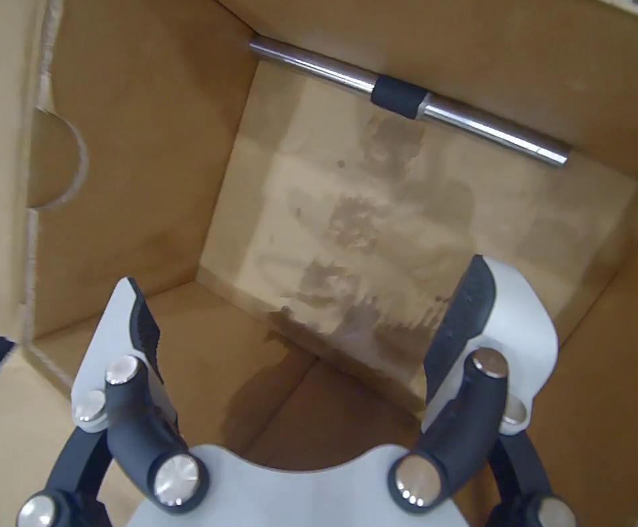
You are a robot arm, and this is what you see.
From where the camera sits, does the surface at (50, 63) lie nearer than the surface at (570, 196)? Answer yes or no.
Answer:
yes
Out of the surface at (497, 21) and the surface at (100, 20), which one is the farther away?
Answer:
the surface at (100, 20)
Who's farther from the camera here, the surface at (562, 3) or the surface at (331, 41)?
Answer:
the surface at (331, 41)
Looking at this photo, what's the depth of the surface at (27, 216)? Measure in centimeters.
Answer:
16.0 centimeters
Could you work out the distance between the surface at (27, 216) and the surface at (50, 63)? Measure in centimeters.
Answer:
7.8 centimeters
